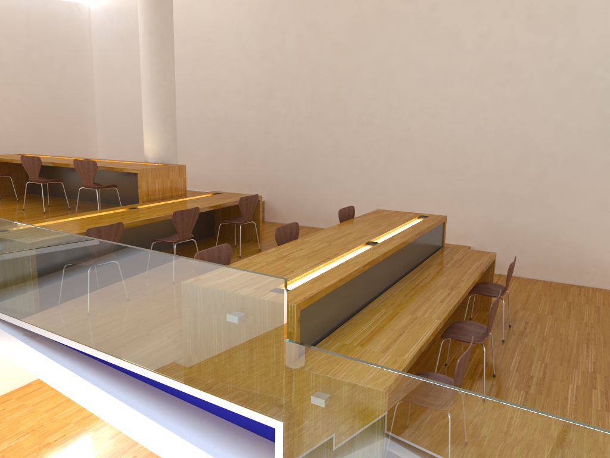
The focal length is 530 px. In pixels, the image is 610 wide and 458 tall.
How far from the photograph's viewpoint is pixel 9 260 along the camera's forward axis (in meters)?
3.99

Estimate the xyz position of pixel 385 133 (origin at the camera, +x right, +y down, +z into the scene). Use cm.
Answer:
(108, -129, 711)

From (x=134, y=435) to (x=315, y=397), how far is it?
1466 millimetres

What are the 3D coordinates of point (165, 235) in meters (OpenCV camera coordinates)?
(-1.66, 0.07, 6.29)

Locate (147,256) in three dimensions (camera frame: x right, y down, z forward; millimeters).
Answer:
(-932, 164, 3124)

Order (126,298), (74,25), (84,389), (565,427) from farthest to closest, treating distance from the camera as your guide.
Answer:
(74,25) > (84,389) > (126,298) > (565,427)

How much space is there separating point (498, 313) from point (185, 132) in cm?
575

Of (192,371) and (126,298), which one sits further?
(126,298)

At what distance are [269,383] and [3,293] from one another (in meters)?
2.58

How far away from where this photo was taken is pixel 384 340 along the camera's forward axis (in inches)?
121

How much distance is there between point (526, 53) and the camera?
241 inches

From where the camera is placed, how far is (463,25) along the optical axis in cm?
641

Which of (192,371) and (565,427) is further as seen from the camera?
(192,371)

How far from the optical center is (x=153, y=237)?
6129 millimetres

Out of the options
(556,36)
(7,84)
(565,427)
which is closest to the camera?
(565,427)

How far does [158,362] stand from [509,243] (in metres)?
4.84

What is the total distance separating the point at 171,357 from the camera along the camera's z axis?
315 cm

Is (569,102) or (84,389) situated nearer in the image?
(84,389)

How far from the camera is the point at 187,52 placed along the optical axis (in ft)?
27.7

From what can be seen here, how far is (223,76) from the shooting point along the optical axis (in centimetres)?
819

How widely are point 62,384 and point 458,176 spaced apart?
5.06 metres

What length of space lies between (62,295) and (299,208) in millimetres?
4612

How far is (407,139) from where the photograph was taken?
6.97 meters
